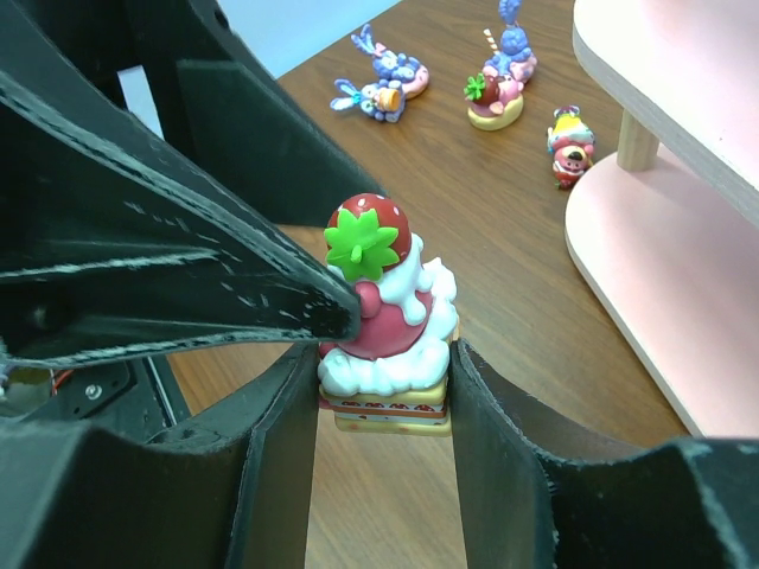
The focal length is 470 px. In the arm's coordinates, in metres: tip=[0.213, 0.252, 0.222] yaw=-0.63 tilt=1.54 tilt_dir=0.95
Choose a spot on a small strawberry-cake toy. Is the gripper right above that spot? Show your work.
Small strawberry-cake toy: at (383, 378)
Where the gripper would land: (384, 347)
Gap right in the image ≈ 0.004 m
Gap up in the image ≈ -0.018 m
Image right, in the arm's axes = (cos(yaw), sin(yaw)) = (cos(-0.63), sin(-0.63)) = (0.808, -0.589)
Image up, in the arm's axes = (-sin(yaw), cos(yaw)) = (0.589, 0.808)
Move = gap right × image right + gap up × image up = 0.004 × (0.808, -0.589) + (-0.018) × (0.589, 0.808) = (-0.007, -0.017) m
Target = tip + move = (0.213, 0.252) + (-0.007, -0.017) = (0.206, 0.235) m
Length of the move = √((-0.007)² + (-0.017)²) = 0.018 m
Lined up (within 0.02 m)? 0.018 < 0.02, so yes
